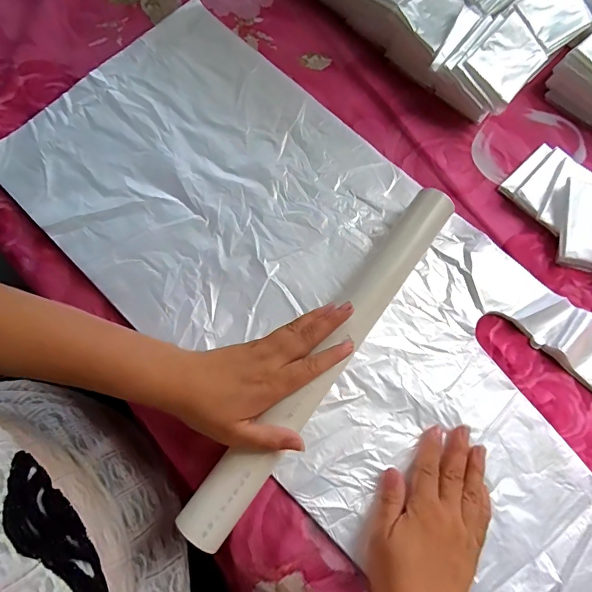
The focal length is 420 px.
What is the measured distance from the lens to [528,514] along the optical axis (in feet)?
1.145

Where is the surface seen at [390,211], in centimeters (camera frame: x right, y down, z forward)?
(9.6, -8.7, 43.4)

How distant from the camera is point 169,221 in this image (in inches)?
16.55

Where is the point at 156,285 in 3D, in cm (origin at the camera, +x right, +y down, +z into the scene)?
(-13.1, -1.0, 39.8)

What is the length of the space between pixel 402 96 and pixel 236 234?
9.80 inches

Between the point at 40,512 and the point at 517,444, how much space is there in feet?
1.189

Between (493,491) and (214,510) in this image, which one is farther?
(493,491)

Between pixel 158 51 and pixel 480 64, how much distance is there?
0.345 meters

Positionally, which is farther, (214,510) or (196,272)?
(196,272)

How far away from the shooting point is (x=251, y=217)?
426 millimetres

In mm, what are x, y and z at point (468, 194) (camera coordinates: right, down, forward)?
(181, -106, 444)

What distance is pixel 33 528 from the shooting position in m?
0.239

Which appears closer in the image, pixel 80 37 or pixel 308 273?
pixel 308 273

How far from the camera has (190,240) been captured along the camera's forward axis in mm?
415

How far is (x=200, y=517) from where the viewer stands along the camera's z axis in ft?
1.014

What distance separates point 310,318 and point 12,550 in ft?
0.788

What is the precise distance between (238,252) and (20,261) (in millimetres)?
213

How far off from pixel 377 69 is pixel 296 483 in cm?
44.5

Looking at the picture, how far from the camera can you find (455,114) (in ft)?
1.571

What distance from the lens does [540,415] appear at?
37.4cm

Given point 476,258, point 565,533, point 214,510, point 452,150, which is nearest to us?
point 214,510

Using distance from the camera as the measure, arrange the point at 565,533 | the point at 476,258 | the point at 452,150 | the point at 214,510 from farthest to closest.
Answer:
the point at 452,150, the point at 476,258, the point at 565,533, the point at 214,510

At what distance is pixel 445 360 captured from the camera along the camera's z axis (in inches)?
15.31
